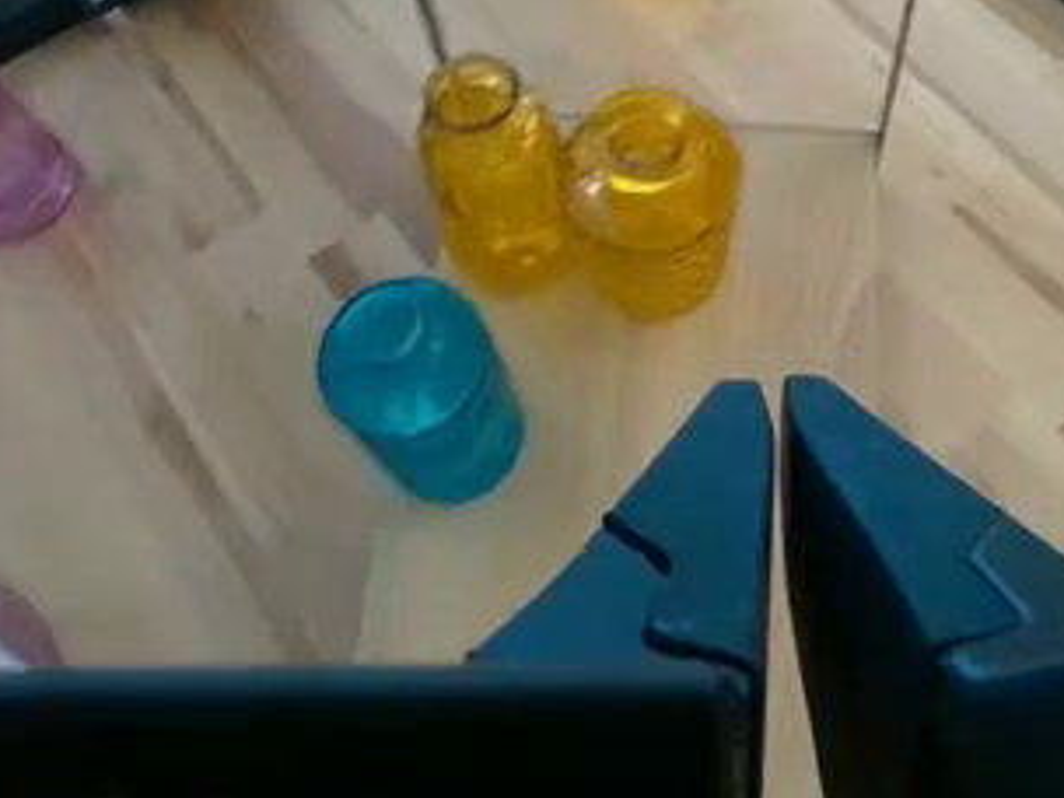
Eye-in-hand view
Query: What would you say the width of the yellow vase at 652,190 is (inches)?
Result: About 2.6in.
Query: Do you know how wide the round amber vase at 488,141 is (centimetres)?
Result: About 5.3cm.
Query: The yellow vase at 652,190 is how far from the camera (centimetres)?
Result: About 41.6cm.
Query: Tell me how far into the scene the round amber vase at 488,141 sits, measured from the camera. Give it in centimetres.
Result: About 42.4cm.
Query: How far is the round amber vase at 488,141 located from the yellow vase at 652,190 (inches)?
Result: About 2.5in.
